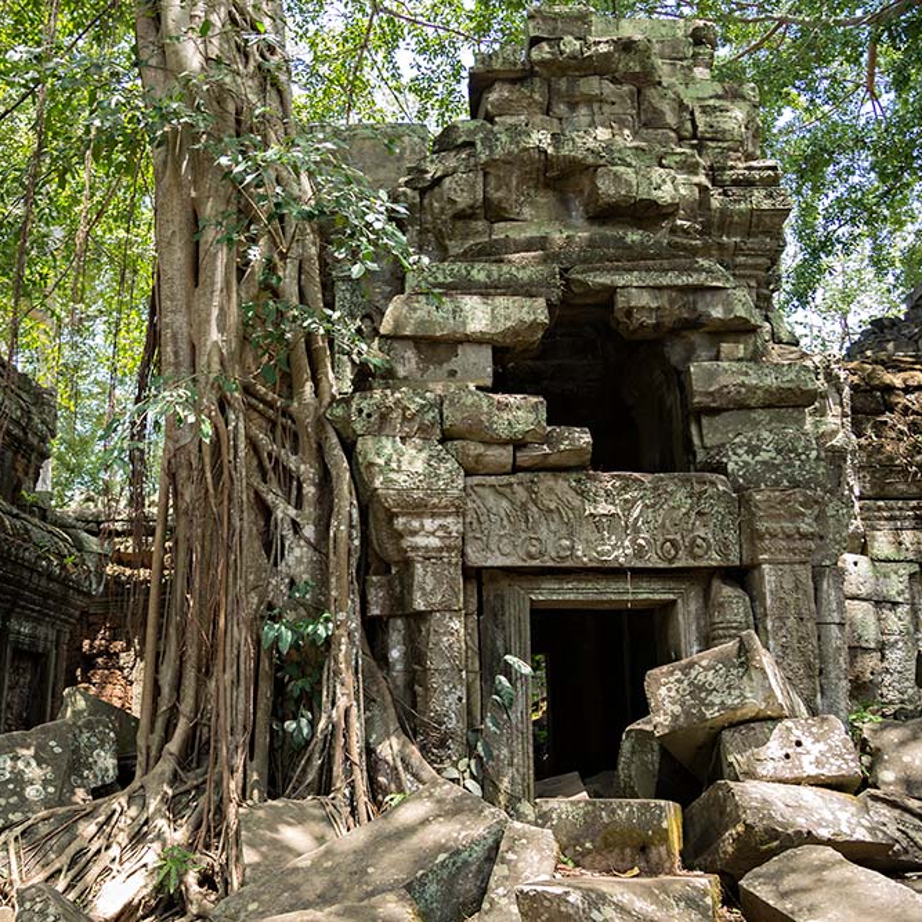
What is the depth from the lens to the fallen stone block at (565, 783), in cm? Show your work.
Edges: (534, 788), (586, 788)
True size parallel to the image plane: about 26.4 cm
Size in the image = 586 - 534 = 52 px
Focal length: about 1030 px
Distance = focal length * true size / size in the image = 1030 * 26.4 / 52 = 522.9 cm
